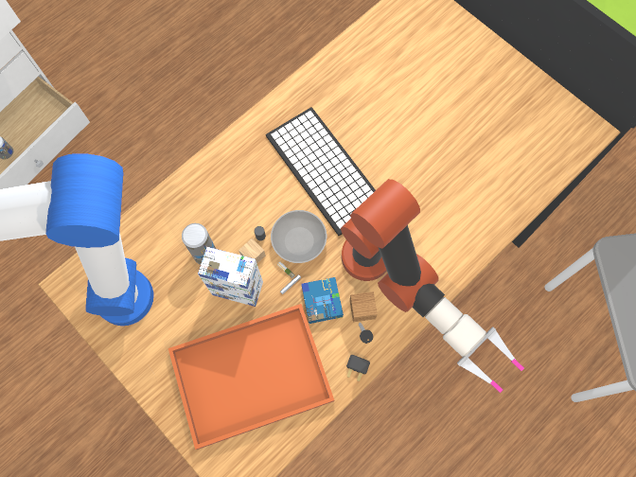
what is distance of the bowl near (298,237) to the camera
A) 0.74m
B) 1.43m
B

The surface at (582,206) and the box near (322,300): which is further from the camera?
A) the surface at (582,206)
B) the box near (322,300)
A

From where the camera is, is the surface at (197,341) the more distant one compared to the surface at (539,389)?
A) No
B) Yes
A

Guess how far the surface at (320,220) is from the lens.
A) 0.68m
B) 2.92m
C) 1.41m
C

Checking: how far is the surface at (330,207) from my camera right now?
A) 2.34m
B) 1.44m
B

